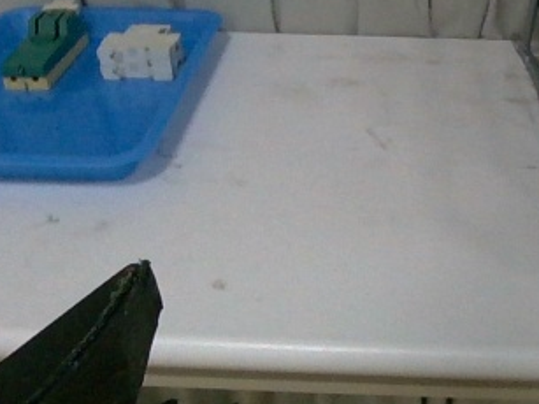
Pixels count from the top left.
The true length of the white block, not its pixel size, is 3.4 in.
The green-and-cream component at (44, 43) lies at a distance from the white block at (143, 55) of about 4.9 in.
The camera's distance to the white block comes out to 27.6 in.
